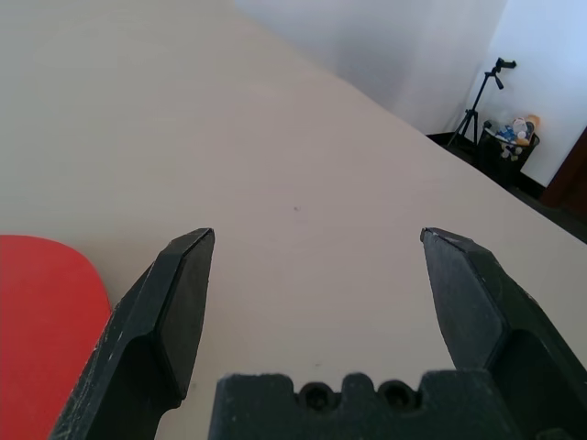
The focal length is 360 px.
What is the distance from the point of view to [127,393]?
2.70 inches

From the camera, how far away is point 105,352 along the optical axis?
70mm

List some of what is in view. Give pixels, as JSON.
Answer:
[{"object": "tripod", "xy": [495, 71]}]

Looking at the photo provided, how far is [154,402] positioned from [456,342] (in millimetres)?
76

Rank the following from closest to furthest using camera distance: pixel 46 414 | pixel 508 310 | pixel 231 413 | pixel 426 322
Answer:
1. pixel 231 413
2. pixel 508 310
3. pixel 46 414
4. pixel 426 322

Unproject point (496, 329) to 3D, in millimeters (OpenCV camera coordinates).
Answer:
(45, 24, 78)

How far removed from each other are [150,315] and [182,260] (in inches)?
0.77

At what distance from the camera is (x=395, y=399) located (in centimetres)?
6.1

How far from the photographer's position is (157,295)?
8.2 cm

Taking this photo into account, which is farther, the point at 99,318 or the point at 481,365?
the point at 99,318

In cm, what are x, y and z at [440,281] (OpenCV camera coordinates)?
(4.5, 1.8, 10.7)

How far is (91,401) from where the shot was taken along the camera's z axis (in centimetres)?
6.0

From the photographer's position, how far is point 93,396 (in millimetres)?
61

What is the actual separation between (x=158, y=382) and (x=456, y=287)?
0.079 meters

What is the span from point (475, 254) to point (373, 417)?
58mm

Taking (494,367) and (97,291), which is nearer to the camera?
(494,367)

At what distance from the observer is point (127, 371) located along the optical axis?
0.069 metres

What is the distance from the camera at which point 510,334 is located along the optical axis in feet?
0.244
